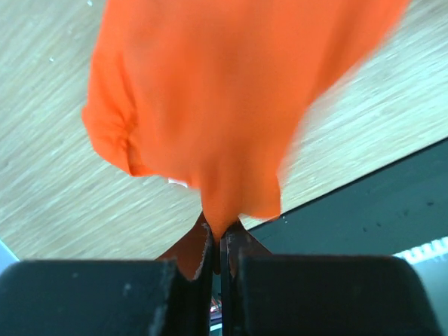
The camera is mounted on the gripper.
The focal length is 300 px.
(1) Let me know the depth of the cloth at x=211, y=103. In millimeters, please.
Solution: Estimated at 255mm.
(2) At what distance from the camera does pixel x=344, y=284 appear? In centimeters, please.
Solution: Approximately 3.2cm.
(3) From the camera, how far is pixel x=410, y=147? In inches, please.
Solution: It's about 11.9in away.
